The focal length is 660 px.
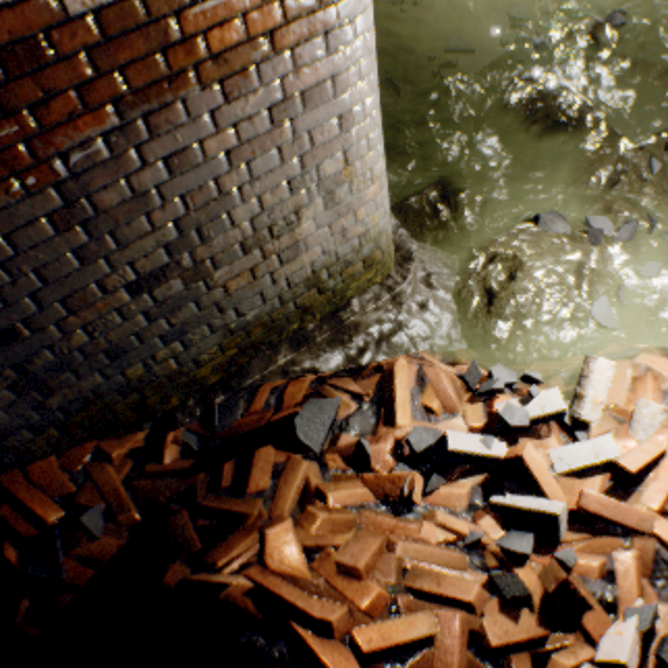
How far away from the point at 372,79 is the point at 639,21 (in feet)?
12.5

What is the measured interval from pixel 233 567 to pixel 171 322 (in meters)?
1.07

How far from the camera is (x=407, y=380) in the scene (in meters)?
3.23

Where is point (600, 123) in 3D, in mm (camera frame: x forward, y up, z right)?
(4326, 1459, 1847)

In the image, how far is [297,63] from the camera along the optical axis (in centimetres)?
229

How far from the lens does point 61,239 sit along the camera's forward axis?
2.33 meters

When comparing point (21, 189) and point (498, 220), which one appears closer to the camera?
point (21, 189)

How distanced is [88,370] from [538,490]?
1.97 m

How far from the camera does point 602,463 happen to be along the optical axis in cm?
303

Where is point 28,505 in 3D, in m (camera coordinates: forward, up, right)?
(3.00, -0.71, -1.26)

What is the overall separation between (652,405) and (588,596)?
100 cm

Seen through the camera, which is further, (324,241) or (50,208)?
(324,241)

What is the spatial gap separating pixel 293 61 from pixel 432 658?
2133mm

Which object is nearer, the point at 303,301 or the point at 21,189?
the point at 21,189

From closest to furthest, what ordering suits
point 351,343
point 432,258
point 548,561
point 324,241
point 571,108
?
point 548,561 → point 324,241 → point 351,343 → point 432,258 → point 571,108

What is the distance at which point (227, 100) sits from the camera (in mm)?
2258

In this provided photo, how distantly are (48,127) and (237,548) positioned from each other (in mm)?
1597

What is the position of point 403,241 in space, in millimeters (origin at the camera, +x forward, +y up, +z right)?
(3720, 533, 409)

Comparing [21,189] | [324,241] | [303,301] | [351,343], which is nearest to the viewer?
[21,189]

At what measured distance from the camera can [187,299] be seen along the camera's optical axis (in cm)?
288

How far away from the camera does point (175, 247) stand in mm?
2633

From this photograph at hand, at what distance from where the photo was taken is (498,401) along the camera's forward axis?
10.5ft

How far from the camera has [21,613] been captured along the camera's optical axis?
9.20 ft
